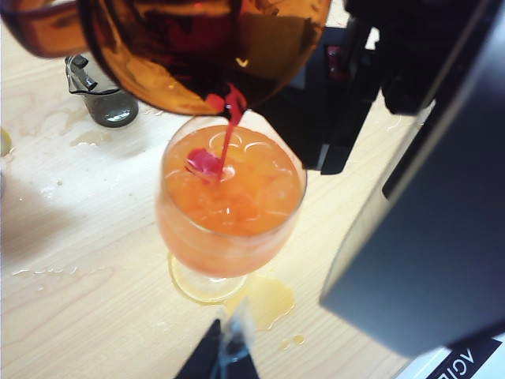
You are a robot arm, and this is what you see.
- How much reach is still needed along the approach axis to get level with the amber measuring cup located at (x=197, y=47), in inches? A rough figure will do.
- 2 in.
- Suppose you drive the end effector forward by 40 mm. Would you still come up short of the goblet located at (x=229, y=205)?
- Yes.
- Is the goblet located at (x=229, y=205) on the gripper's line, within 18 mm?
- Yes.
